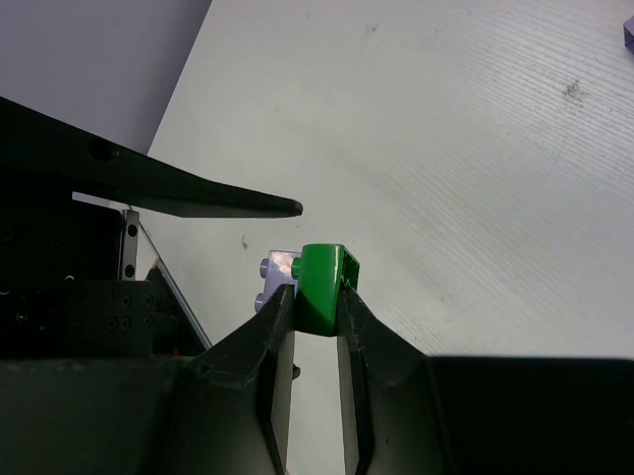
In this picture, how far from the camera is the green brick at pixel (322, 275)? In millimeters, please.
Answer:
145 millimeters
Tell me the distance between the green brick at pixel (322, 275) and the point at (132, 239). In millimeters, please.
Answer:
106 millimeters
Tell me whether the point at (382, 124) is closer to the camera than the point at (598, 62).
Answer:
No
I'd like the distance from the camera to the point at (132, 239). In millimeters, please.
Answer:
195 millimeters
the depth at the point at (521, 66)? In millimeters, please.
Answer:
300 millimeters
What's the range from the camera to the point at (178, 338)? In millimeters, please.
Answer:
549 millimeters
